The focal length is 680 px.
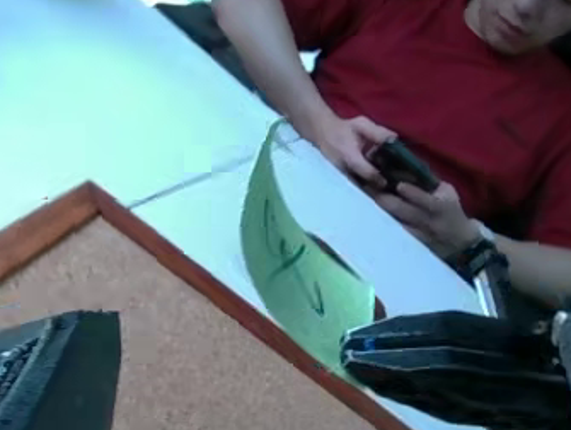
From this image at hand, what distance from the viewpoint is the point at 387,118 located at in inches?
40.16

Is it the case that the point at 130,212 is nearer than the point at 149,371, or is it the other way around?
the point at 149,371

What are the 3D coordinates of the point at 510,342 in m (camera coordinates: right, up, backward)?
(0.067, -0.038, -0.200)

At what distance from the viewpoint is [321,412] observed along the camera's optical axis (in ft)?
1.079

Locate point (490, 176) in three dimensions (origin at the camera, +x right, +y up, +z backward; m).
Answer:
(0.297, 0.054, -0.995)

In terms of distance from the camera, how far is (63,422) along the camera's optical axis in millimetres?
74

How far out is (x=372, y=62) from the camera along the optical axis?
105.5 cm

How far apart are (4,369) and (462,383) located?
0.150m

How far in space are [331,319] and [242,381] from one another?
11.8 centimetres

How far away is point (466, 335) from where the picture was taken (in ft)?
0.662

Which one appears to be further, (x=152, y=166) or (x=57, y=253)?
(x=152, y=166)

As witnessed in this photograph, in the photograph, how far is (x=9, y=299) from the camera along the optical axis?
27.8 centimetres

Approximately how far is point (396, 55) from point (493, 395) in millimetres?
915

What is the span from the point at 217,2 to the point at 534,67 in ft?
1.621

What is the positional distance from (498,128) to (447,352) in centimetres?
87.3

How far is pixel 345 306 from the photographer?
0.718 feet

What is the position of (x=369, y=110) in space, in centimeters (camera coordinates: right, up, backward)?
(12.4, 15.5, -103.0)

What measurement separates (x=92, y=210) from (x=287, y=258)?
7.14 inches

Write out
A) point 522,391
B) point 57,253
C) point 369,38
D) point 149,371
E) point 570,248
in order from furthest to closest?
point 369,38, point 570,248, point 57,253, point 149,371, point 522,391

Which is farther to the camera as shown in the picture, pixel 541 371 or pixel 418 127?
pixel 418 127

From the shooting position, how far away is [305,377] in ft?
1.128

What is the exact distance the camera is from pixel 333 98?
1.056 meters

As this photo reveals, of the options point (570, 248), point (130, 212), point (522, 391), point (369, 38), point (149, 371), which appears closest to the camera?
point (522, 391)
